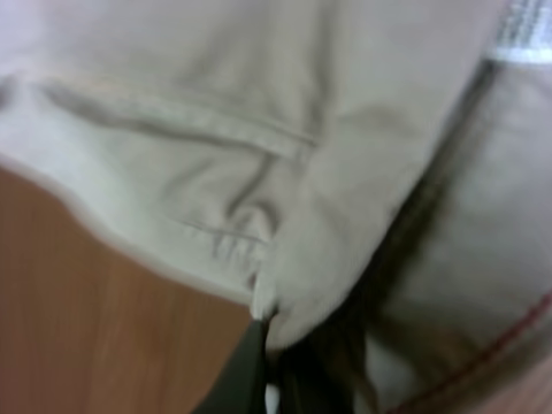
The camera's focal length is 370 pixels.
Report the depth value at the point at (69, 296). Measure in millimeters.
309 millimeters
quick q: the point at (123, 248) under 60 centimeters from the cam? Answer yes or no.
Yes
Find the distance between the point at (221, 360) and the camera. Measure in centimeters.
23.8 centimeters
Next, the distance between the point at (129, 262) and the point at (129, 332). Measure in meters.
0.060 meters
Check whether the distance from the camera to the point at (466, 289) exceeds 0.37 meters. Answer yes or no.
No
